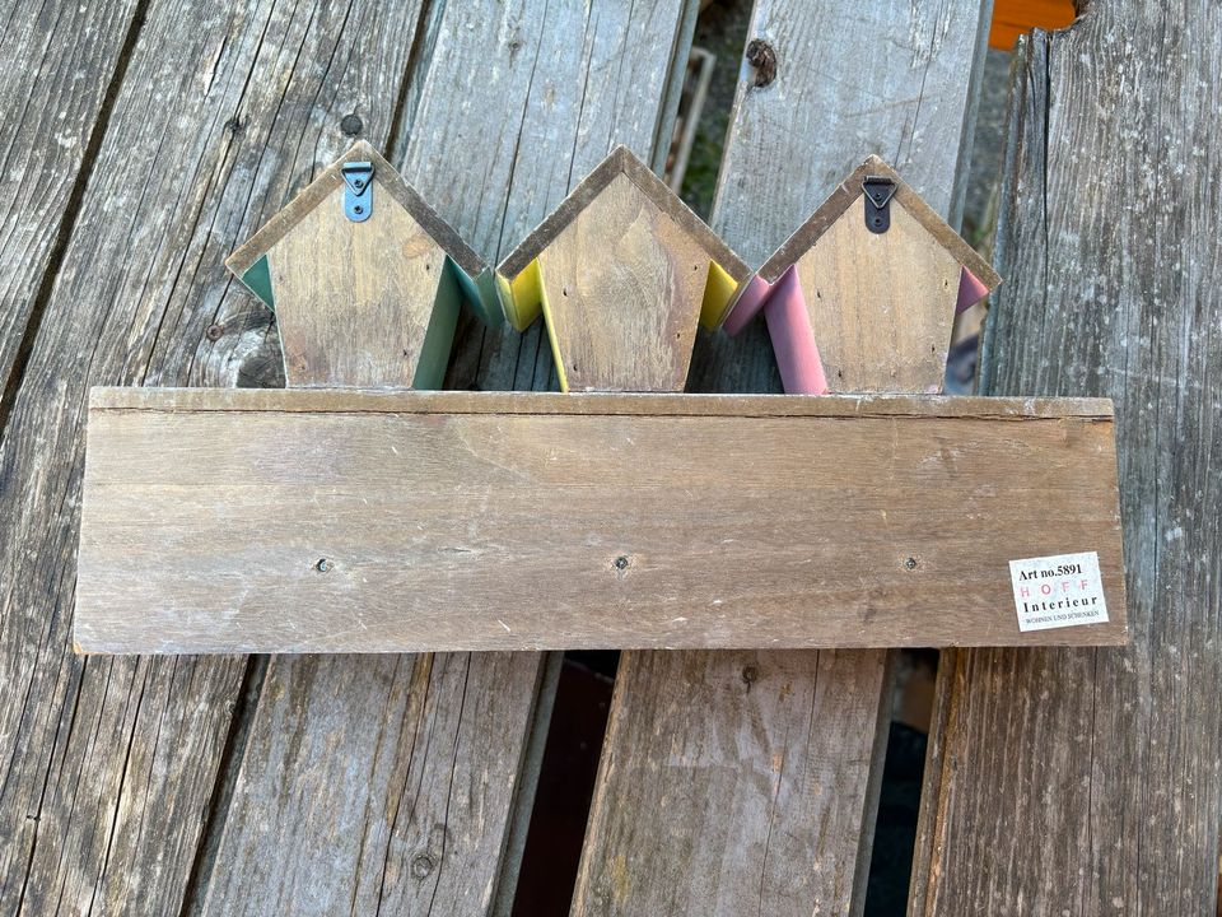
From the camera's point of view, is the weathered wooden plank at column 587, row 521 more than 23 cm away?
a) Yes
b) No
-> a) Yes
How far off is the weathered wooden plank at column 587, row 521 from the birdhouse-shaped wooden panel at column 866, row 289?
a) 16.1 cm
b) 29.8 cm
-> a) 16.1 cm
What depth would a depth sensor at the camera report for the white paper label at column 1058, row 591?
a) 29.4 cm
b) 56.0 cm
-> b) 56.0 cm
How far does the camera sit from the birdhouse-shaped wooden panel at column 866, row 289?
a) 123.7 cm
b) 57.3 cm
-> b) 57.3 cm
